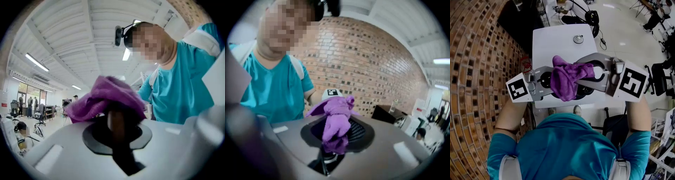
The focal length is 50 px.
How far into the scene is the spot at pixel 326,50, counting from the camera? No need to be exact.
~63 cm

For this image, is the spot at pixel 326,80 less than 43 cm away from the camera?
no

How far off is the spot at pixel 305,63 from whoever took this picture? No need to be exact.
~67 cm

What's the spatial distance between the spot at pixel 351,92 and the spot at pixel 326,80? No need to be exact.
~37 cm

How long would a straight line from the spot at pixel 369,77 to the spot at pixel 300,56 be? No need to be exact.
~107 cm

At what distance from the camera does the spot at pixel 351,92 appear? No need to be exact.
~72 cm

